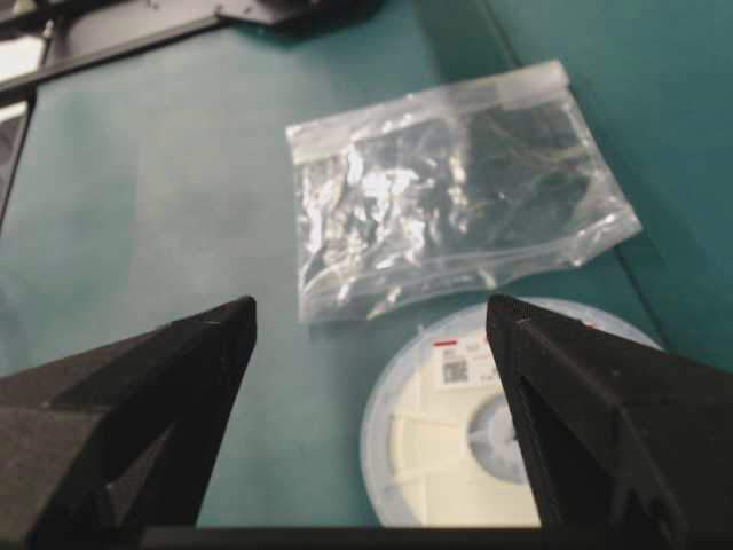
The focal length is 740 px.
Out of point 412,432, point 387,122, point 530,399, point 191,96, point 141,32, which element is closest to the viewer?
point 530,399

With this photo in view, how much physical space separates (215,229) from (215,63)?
23.3 centimetres

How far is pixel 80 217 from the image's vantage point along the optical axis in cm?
62.3

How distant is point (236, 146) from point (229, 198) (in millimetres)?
65

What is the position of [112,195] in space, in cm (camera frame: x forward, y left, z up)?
(63.2, 21.1, 7.7)

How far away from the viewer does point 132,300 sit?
545 millimetres

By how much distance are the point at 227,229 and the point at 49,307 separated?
14.6 cm

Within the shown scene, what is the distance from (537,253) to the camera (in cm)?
47.7

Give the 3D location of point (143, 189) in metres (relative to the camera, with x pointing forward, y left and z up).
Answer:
(0.627, 0.183, 0.081)

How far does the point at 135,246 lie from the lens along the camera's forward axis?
583mm

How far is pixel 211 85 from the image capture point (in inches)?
27.69

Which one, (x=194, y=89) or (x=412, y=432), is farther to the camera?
(x=194, y=89)

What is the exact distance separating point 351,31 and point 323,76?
0.068m

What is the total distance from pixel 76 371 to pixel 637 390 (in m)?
0.071

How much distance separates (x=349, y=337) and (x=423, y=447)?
9.8 cm

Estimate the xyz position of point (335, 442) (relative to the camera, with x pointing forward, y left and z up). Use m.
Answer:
(0.429, 0.015, -0.091)

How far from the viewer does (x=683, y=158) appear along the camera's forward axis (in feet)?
1.646

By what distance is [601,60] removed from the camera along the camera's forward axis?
58.7 cm

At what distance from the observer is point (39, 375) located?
9.5cm

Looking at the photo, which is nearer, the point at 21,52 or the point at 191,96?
the point at 191,96

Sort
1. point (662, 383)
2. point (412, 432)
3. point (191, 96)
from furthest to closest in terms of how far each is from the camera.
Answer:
point (191, 96) > point (412, 432) > point (662, 383)

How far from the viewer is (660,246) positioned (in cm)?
46.0

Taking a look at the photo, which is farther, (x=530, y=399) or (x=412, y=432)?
(x=412, y=432)
